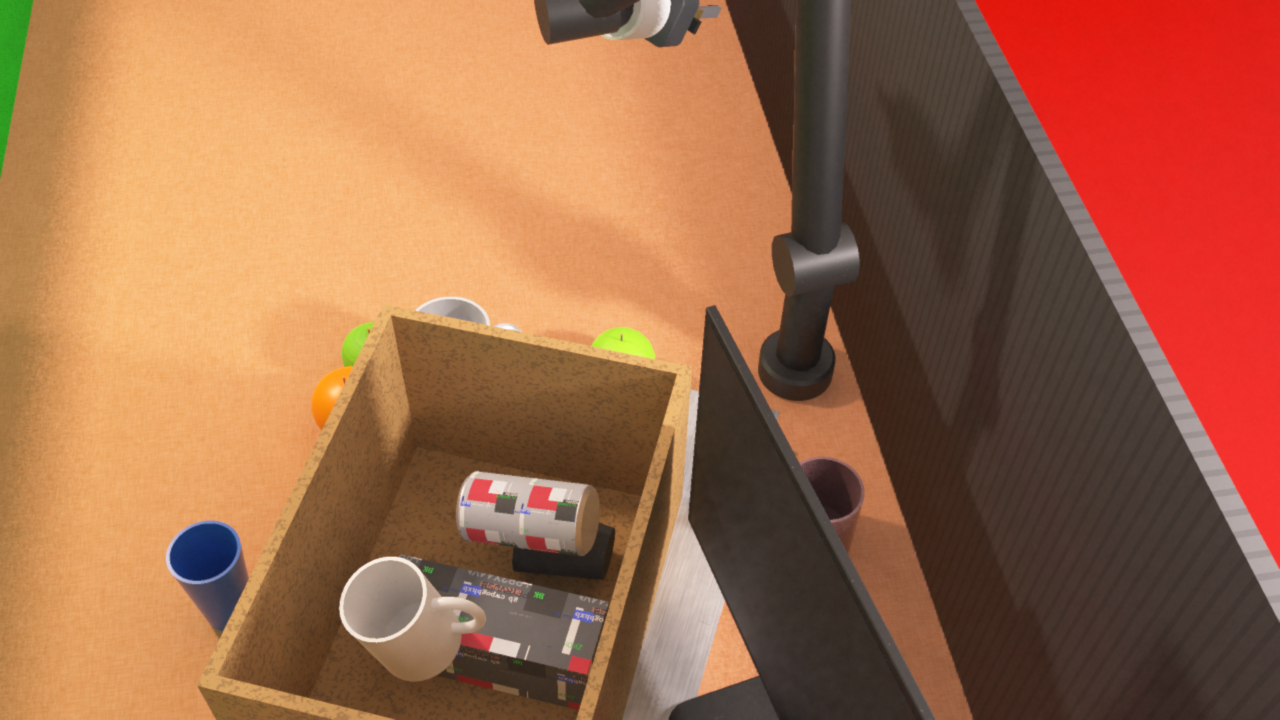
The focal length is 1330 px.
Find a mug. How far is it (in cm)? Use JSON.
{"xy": [393, 606], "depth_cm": 119.4}
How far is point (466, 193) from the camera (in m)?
1.67
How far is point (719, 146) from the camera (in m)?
1.73
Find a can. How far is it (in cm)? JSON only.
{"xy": [528, 513], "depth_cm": 121.0}
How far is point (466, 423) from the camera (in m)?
1.36
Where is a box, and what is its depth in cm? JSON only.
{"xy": [521, 635], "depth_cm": 120.1}
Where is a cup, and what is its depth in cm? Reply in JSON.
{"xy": [206, 561], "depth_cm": 126.7}
